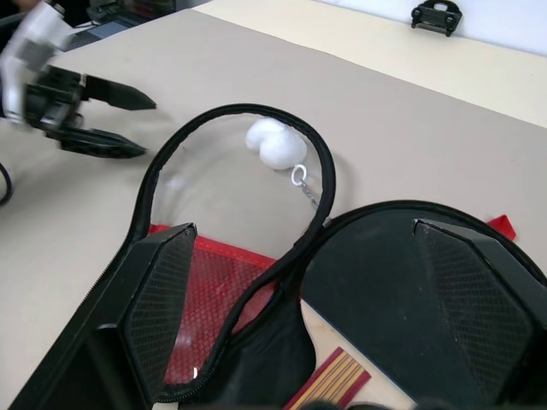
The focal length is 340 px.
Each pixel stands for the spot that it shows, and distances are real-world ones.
How far do you reckon the point at (361, 283) is from the point at (287, 395)? Answer: 9.4 centimeters
How far do you reckon the point at (274, 221) is from the point at (187, 260)? Answer: 21.5 centimeters
How far do you reckon the point at (523, 223) is from the point at (108, 296)? Answer: 34.4 centimeters
Report the depth value at the point at (108, 296). Answer: 6.4 centimeters
ok so the point at (187, 260) and the point at (274, 221), which one is further away from the camera in this shot Answer: the point at (274, 221)
Compared with the point at (287, 395), is the point at (361, 283) farther from the camera? Answer: yep
depth from camera for the point at (523, 223) Answer: 29.5 centimeters
